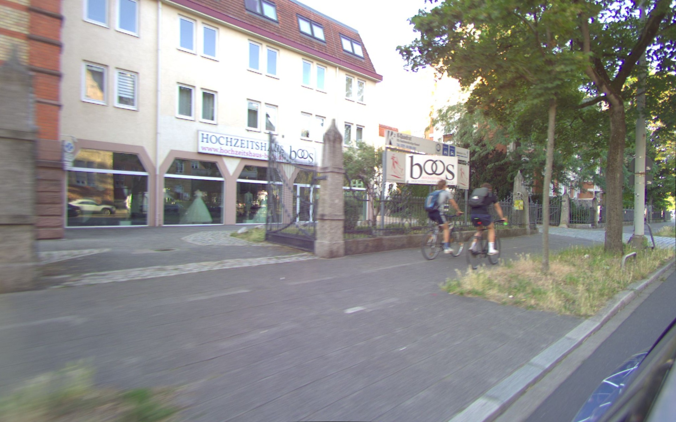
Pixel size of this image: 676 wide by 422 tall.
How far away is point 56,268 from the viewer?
5.73 m

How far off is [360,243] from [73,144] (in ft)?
39.8

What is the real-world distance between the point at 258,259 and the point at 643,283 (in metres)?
7.43

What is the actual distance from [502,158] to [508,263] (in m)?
21.5

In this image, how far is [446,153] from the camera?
13.9 m

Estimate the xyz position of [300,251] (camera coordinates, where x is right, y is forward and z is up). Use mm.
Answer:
(-770, 8277, -1016)

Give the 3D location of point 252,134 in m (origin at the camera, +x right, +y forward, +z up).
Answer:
(-4.29, 18.63, 3.72)

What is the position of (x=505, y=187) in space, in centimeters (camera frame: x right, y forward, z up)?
(1291, 2629, 143)

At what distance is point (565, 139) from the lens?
48.6 ft

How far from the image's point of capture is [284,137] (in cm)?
1990

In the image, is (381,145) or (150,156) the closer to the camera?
(381,145)

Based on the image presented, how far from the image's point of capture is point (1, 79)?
4.40 m

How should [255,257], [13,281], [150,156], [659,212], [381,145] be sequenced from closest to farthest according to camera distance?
[13,281], [255,257], [381,145], [150,156], [659,212]

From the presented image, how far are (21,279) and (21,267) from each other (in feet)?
0.48

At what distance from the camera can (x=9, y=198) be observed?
4424 millimetres

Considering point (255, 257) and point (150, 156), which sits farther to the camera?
point (150, 156)

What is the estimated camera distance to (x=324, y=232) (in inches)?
319

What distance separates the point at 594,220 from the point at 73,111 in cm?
2899

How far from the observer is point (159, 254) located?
7.49m

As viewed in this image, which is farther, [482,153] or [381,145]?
[482,153]

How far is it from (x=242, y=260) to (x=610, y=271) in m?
7.46

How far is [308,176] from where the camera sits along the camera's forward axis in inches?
340

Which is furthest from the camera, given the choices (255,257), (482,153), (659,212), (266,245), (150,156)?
(659,212)
